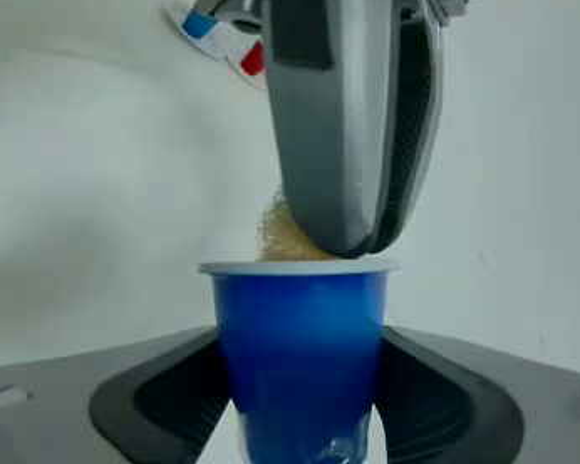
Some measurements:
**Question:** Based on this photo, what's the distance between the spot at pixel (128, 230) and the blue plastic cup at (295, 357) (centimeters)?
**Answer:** Estimated: 25.4 cm.

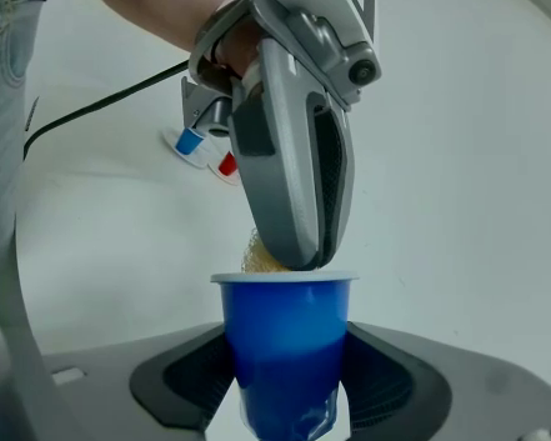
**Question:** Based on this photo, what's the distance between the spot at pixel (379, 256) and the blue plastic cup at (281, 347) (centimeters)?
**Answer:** Estimated: 54.7 cm.

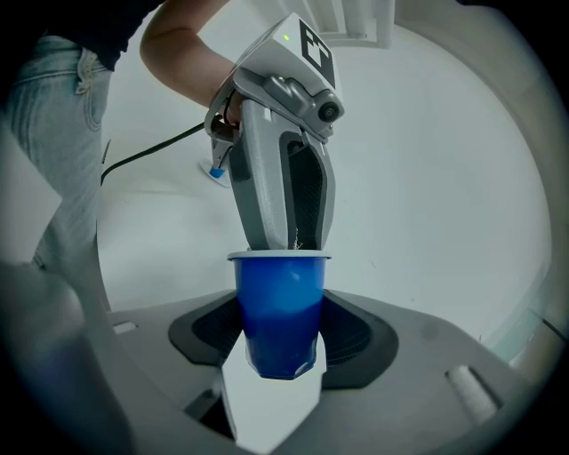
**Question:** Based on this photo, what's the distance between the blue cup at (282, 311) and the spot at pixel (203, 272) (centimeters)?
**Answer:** Estimated: 28.5 cm.

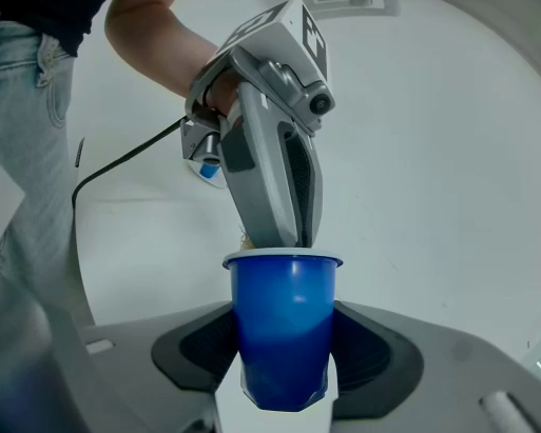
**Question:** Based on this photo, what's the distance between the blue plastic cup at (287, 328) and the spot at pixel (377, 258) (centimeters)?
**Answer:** Estimated: 57.2 cm.

